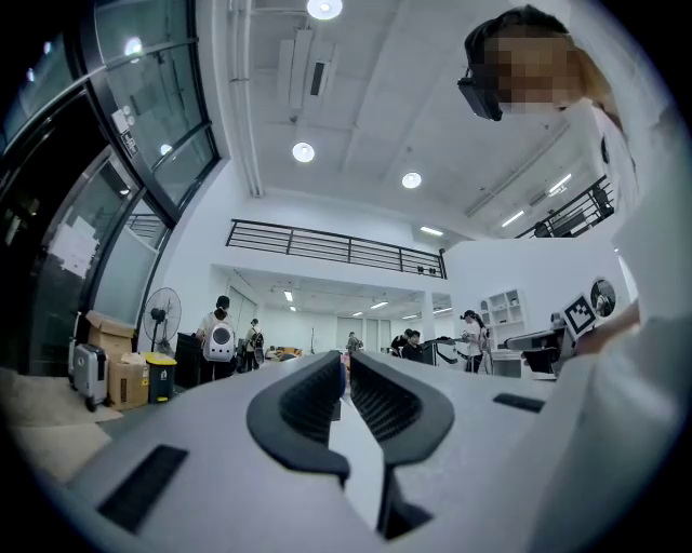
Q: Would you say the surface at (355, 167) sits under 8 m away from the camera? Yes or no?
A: yes
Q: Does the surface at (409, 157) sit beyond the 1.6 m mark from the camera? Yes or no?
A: yes
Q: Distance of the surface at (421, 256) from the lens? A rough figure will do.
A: Roughly 4.8 m.
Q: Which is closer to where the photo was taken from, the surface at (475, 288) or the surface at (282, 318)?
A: That's the surface at (475, 288).
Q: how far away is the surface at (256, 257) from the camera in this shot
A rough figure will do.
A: It's roughly 3.3 m from the lens.
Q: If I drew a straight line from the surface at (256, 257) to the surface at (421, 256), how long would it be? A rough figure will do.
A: Estimated: 4.6 m.
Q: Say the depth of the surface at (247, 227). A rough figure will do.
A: It's roughly 3.6 m from the lens.
